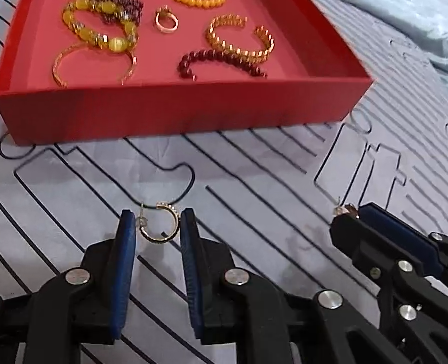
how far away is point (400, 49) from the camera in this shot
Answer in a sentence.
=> The camera is 36.3 cm from point (400, 49).
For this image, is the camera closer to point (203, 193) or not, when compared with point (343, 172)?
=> Yes.
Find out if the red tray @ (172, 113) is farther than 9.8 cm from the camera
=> Yes.
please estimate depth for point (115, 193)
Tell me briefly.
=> About 16.3 cm.
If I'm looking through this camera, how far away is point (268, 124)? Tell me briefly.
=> 20.9 cm.
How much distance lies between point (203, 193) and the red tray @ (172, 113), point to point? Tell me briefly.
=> 4.9 cm or so.
